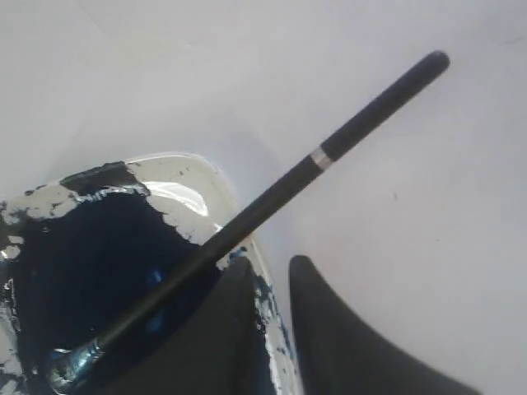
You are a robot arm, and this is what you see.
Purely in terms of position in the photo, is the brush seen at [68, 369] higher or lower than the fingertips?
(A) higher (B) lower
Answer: B
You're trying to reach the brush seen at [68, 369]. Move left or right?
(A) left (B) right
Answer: A
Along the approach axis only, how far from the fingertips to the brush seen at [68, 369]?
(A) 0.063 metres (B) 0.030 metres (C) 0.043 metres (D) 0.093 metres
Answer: D
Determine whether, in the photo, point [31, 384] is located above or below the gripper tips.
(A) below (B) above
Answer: A
